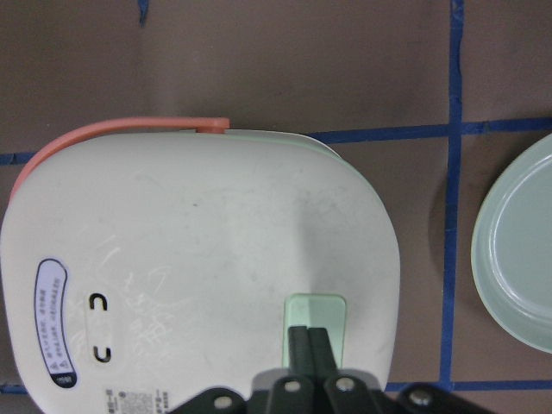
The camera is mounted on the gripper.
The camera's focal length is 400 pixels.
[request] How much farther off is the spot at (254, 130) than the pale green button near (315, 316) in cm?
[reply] 14.6 cm
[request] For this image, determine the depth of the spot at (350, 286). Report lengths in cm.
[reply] 16.8 cm
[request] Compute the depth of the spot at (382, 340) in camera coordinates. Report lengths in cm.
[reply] 17.7 cm
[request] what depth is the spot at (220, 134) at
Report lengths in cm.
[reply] 18.8 cm
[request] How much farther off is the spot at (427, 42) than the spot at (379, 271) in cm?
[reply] 14.5 cm
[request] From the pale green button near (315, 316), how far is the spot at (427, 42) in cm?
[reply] 25.0 cm
